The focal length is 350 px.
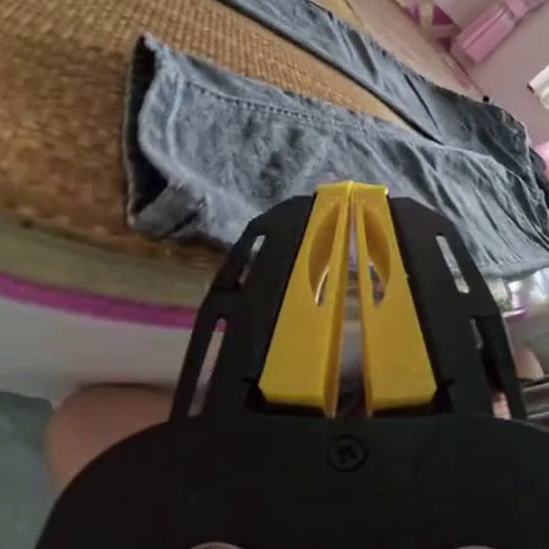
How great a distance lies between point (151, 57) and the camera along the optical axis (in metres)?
0.305

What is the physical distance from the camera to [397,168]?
0.519 metres

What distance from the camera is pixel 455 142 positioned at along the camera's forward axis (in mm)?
804

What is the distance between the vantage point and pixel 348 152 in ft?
1.476

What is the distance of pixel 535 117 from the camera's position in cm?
199.9

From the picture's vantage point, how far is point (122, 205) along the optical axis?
25.0cm

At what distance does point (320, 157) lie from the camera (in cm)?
40.8
